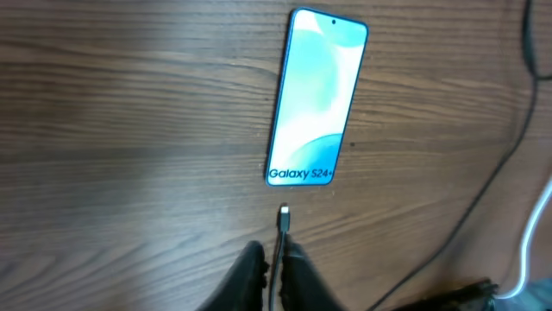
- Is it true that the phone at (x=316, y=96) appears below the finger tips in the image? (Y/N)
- N
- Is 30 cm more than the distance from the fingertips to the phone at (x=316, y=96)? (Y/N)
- Y
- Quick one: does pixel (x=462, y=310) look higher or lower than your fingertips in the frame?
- lower
